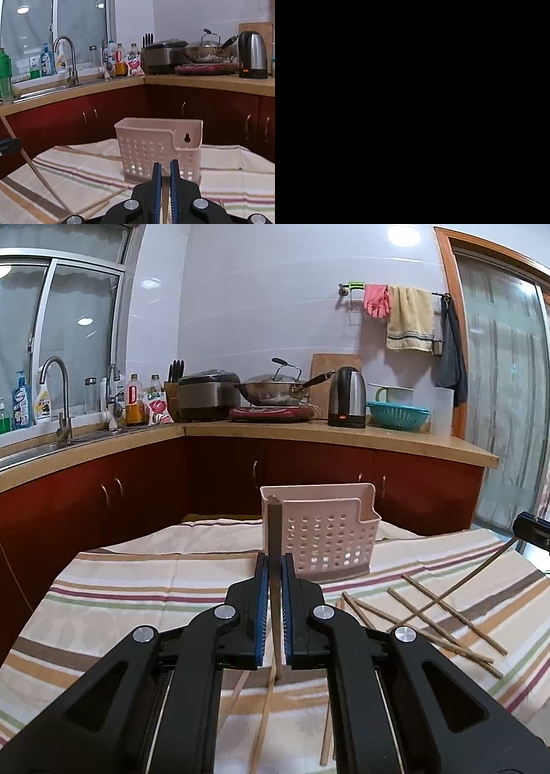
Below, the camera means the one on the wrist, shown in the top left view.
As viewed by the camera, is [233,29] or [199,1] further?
[199,1]

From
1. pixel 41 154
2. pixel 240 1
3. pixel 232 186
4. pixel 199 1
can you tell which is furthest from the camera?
pixel 199 1

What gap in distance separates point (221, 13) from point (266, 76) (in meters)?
0.719

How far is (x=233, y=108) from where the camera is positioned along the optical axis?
66.7cm

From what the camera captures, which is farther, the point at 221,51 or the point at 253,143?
the point at 221,51

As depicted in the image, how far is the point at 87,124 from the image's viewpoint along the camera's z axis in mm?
975

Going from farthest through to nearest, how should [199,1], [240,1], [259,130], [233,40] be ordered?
[199,1], [240,1], [233,40], [259,130]

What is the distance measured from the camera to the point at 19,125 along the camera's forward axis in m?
0.770

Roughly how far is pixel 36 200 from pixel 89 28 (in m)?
1.629

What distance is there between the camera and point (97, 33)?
1676 millimetres

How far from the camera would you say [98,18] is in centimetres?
165.6

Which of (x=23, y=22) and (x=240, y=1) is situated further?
(x=23, y=22)

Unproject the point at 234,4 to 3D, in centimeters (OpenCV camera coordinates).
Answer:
(65.7, -79.1, 102.8)

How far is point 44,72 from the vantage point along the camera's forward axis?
130.7cm

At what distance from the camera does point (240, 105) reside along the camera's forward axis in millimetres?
641

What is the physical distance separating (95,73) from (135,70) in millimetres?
375

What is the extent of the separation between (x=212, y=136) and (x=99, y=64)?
117.1cm

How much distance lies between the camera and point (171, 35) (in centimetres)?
163.6

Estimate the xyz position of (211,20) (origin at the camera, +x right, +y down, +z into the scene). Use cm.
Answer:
(54.9, -72.6, 123.1)

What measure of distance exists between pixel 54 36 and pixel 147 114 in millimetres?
1058

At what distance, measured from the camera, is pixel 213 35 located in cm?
89.2

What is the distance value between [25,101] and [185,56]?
3.100 feet

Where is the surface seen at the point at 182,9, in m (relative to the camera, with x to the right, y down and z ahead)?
(0.367, -0.931, 1.447)
